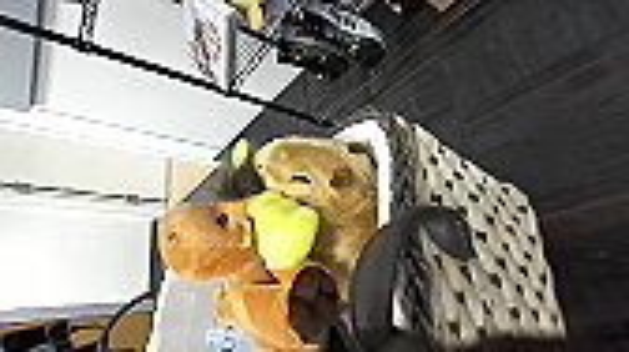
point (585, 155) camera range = 79cm
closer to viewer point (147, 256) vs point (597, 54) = point (597, 54)
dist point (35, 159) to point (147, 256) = 135cm
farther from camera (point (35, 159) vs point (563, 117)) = point (35, 159)
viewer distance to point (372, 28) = 106cm
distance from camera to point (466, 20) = 110cm
